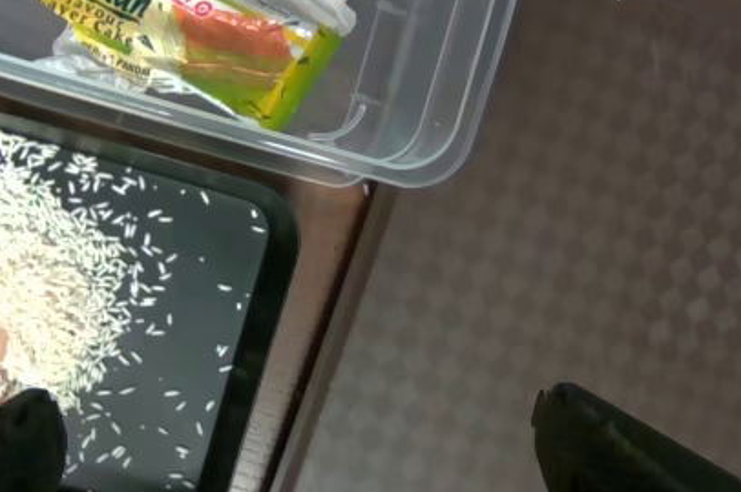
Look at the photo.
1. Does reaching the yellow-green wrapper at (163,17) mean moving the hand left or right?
Left
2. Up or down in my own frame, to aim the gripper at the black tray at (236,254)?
Down
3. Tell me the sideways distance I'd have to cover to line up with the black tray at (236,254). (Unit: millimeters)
Left by 28 millimeters
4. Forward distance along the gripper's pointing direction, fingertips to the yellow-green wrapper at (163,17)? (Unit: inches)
7.3 inches
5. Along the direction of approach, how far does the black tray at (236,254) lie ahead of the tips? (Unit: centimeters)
17.9 centimeters
